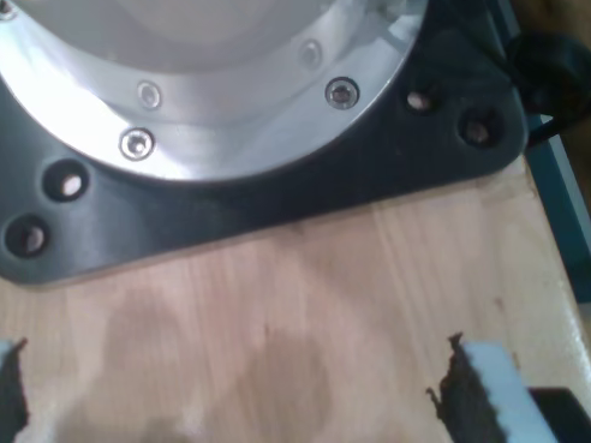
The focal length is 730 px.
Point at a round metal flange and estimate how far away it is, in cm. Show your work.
Position in the image: (224, 142)
Edge pixels: (0, 73), (385, 88)
Apparent size = √((385 − 0)² + (88 − 73)²) = 385 px
Physical size ≈ 10.0 cm
Distance = focal length × physical size ÷ apparent size = 730 × 10.0 ÷ 385 = 19.0 cm
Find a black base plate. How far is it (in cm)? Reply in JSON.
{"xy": [40, 239], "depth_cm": 19.7}
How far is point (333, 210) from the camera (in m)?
0.192
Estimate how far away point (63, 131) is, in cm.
18.8
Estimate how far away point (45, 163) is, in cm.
19.8
